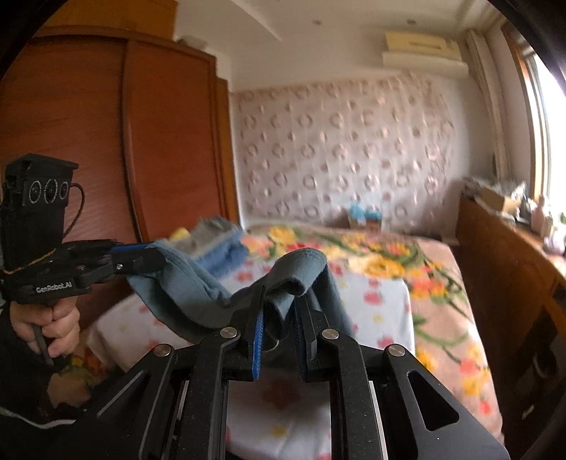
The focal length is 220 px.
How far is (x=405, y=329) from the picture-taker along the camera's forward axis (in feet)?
1.117

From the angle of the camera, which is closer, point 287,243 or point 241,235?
point 241,235

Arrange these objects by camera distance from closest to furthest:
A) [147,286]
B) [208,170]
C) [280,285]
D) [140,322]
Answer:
[280,285]
[147,286]
[140,322]
[208,170]

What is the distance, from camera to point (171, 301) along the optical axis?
0.157 metres

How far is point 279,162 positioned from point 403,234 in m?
1.486

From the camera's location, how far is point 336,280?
1.761 ft

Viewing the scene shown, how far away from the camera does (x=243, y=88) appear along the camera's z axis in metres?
2.064

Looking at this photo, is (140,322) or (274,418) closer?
(274,418)

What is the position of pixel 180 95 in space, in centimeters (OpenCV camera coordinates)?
(-58.2, -83.5, 101.5)

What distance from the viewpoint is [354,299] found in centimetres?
45.9

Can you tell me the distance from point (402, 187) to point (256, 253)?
1.509 metres

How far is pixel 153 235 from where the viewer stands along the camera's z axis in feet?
3.342

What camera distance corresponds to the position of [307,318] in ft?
0.285

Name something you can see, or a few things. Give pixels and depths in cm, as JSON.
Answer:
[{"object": "blue-grey pants", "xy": [198, 294], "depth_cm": 15.3}, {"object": "wardrobe", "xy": [124, 134], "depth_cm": 76.9}]

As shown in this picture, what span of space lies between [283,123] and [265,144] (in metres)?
0.307

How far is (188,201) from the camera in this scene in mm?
1235

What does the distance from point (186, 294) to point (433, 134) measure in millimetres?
2227

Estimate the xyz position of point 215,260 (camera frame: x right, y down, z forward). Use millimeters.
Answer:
(-164, 68, 554)
